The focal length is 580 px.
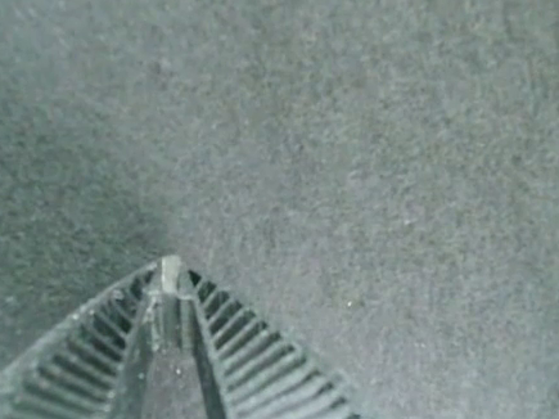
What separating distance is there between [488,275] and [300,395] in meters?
0.10

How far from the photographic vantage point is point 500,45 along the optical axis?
0.17 metres

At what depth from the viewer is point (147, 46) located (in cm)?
13.8

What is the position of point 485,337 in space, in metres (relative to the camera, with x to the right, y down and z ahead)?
(0.059, 0.037, 0.173)

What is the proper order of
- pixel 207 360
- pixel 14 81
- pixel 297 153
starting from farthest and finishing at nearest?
pixel 297 153 > pixel 14 81 > pixel 207 360

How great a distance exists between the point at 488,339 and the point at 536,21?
0.300 ft

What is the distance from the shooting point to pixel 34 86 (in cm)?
12.5

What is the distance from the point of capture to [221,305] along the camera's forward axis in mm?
110

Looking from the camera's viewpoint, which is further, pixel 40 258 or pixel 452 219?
pixel 452 219

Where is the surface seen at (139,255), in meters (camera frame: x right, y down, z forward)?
(-0.032, 0.010, 0.131)

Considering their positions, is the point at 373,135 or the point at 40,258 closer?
the point at 40,258

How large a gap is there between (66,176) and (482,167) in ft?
0.37

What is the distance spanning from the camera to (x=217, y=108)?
14.6cm

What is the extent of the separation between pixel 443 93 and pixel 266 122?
0.171 ft

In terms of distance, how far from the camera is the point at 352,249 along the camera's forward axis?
0.16m

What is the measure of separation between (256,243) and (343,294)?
0.03 meters

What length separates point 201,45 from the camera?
142mm

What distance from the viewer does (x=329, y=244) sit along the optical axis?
161mm

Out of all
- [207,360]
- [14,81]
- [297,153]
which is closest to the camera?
[207,360]

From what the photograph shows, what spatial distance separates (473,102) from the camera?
169mm

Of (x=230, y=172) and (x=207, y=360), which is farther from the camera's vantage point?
(x=230, y=172)

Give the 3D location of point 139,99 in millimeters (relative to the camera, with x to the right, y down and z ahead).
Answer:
(-34, -27, 139)

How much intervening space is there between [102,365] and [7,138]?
0.06 meters
